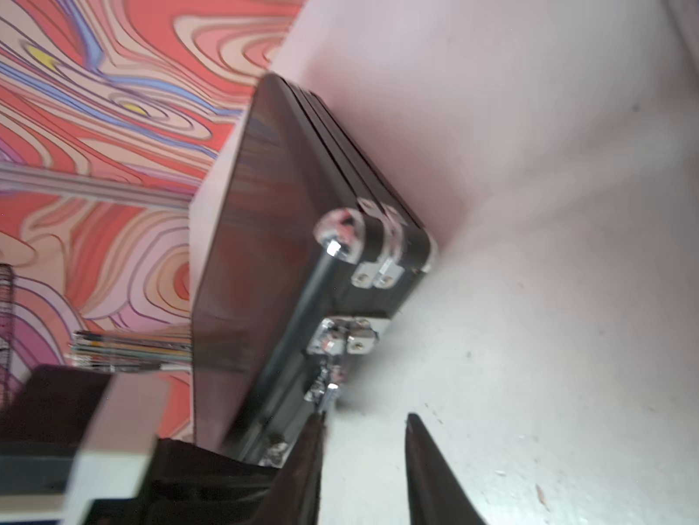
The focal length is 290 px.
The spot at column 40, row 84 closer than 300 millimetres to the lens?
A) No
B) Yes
A) No
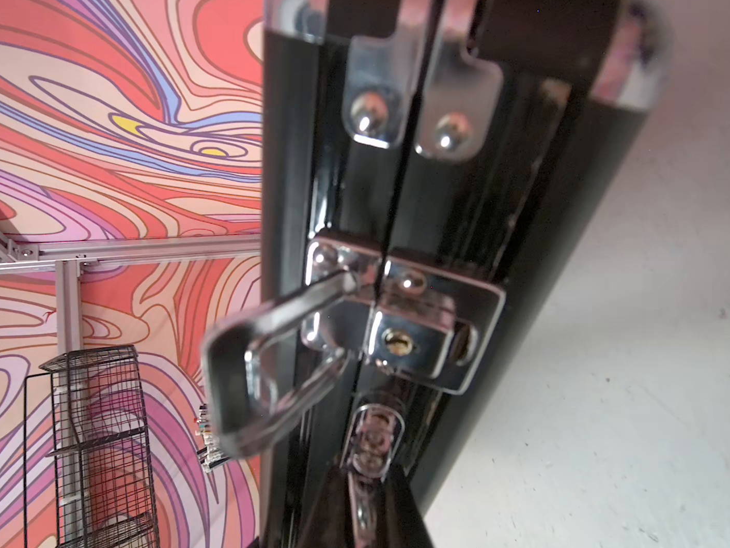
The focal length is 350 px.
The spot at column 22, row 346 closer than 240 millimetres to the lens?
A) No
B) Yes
A) No
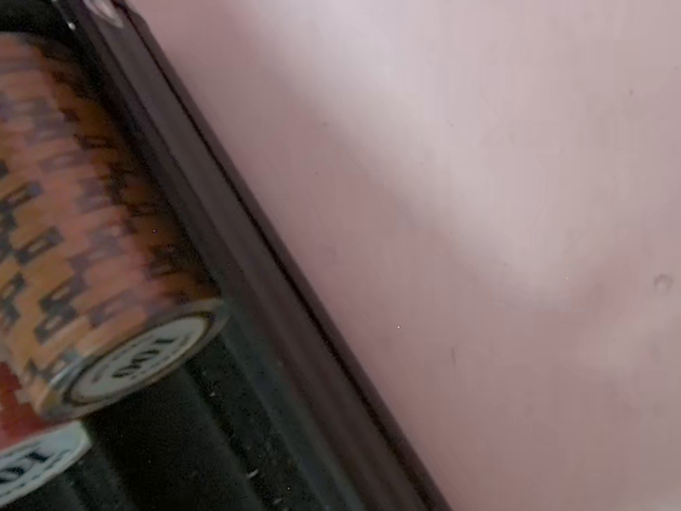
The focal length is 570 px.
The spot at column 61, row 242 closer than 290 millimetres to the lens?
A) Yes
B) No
A) Yes
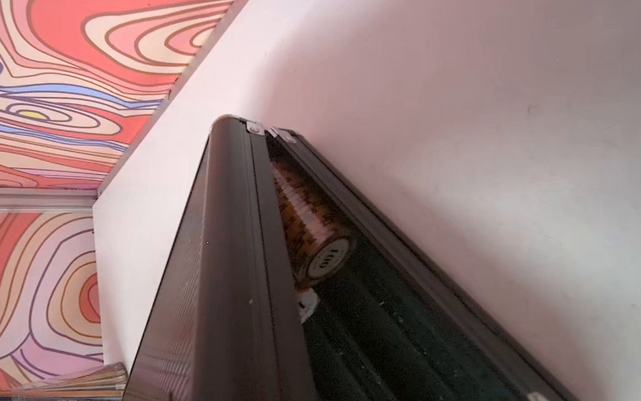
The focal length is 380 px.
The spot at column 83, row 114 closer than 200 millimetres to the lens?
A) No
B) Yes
A) No
